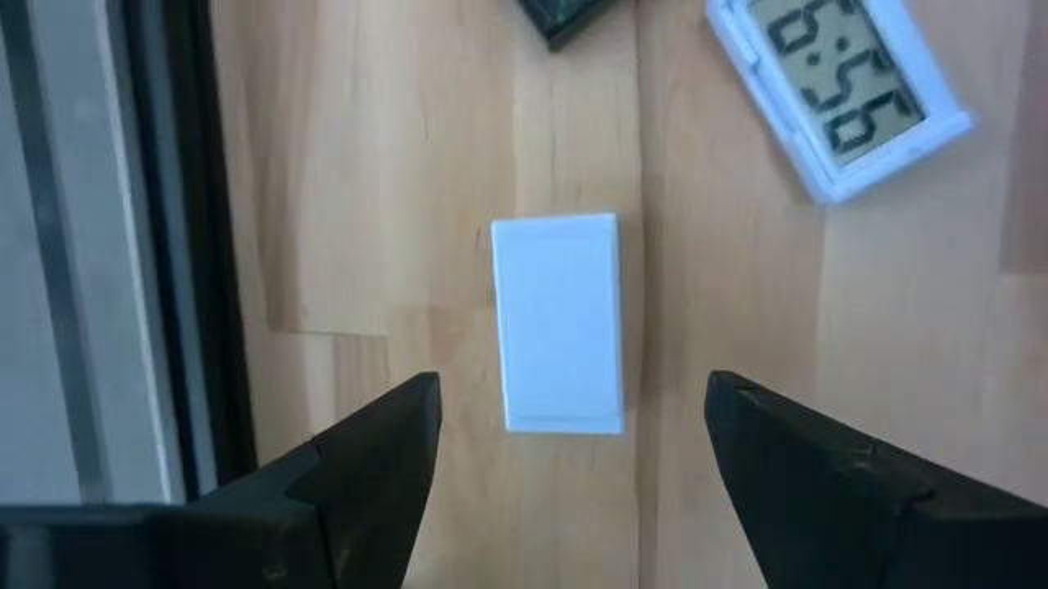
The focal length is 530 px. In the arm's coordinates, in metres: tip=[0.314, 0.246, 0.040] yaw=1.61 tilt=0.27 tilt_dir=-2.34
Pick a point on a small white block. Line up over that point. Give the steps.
Small white block: pixel (559, 251)
Where the gripper would land: (591, 351)
Offset right in the image ≈ -0.009 m
Offset up in the image ≈ 0.027 m
Image right, in the arm's axes = (cos(yaw), sin(yaw)) = (cos(1.61), sin(1.61)) = (-0.039, 0.999)
Image up, in the arm's axes = (-sin(yaw), cos(yaw)) = (-0.999, -0.039)
Move = offset right * image right + offset up * image up = -0.009 * (-0.039, 0.999) + 0.027 * (-0.999, -0.039) = (-0.027, -0.010) m
Target = tip + move = (0.314, 0.246) + (-0.027, -0.010) = (0.287, 0.236) m
Distance to move = sqrt((-0.027)^2 + (-0.010)^2) = 0.029 m
Already lined up (within 0.02 m)? 0.029 >= 0.02, so no
